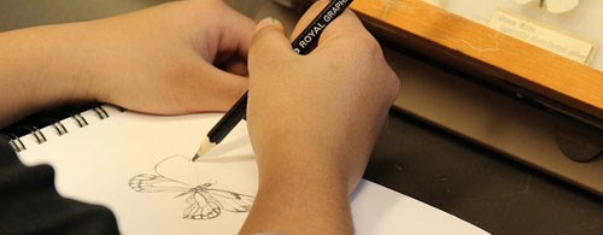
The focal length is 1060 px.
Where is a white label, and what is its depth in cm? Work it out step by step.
Position in the image: (543, 36)
Edges: (491, 18), (592, 54)
Span in the image = sqrt((592 - 491)^2 + (54 - 18)^2) = 107 px
Physical span: about 7.5 cm
Distance = focal length * physical span / span in the image = 1060 * 7.5 / 107 = 74.3 cm
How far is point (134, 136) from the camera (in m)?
0.735
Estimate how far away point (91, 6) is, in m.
0.941
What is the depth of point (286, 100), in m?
0.676
